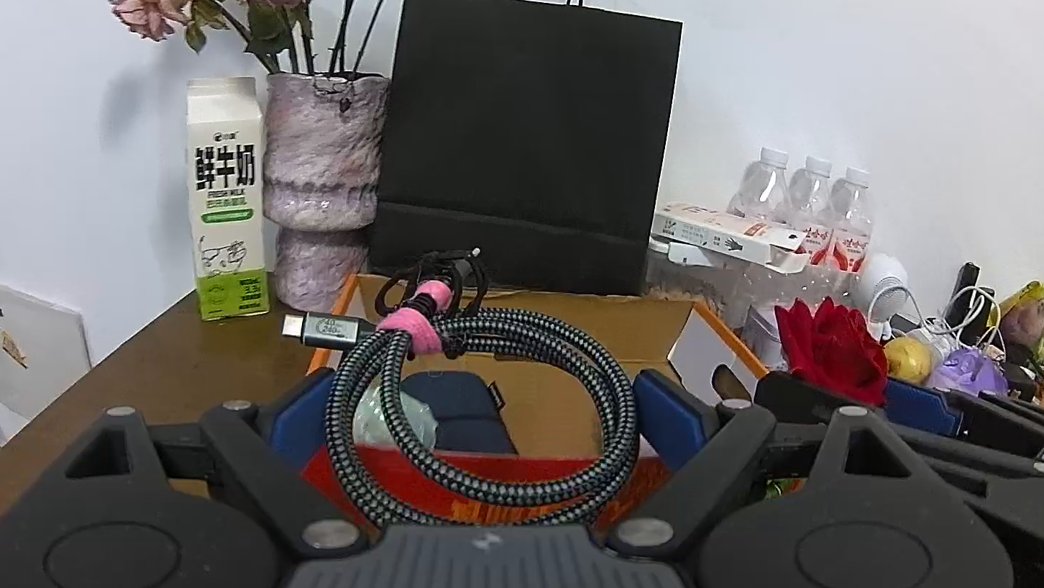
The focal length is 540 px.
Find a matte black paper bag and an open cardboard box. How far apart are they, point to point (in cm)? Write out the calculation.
Matte black paper bag: pixel (525, 140), depth ≈ 46.7 cm
Open cardboard box: pixel (643, 317), depth ≈ 49.2 cm
Difference in the image plane ≈ 19.7 cm
Depth difference = 49.2 - 46.7 = 2.5 cm
Distance = √(difference in the image plane² + depth difference²) = √(19.7² + 2.5²) = 19.9 cm
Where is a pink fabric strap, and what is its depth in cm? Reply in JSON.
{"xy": [417, 324], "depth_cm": 16.2}
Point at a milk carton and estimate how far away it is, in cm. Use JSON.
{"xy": [228, 198], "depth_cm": 45.9}
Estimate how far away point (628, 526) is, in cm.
6.1
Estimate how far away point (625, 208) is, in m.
0.470
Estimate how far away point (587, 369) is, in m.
0.152
